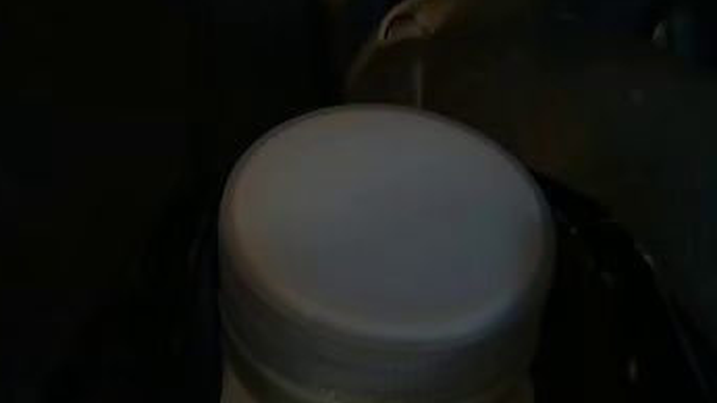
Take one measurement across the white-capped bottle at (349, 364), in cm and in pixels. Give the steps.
Physical size ≈ 3.0 cm
Edges: (227, 361), (526, 370)
Size in the image = √((526 − 227)² + (370 − 361)²) = 299 px
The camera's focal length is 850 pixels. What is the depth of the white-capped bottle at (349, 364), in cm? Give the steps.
Distance = focal length × physical size ÷ size in the image = 850 × 3.0 ÷ 299 = 8.5 cm
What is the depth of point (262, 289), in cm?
8.0
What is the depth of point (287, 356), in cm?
8.0
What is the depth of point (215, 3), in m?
0.576
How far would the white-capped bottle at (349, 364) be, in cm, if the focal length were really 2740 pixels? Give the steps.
Distance = focal length × physical size ÷ size in the image = 2740 × 3.0 ÷ 299 = 27.5 cm
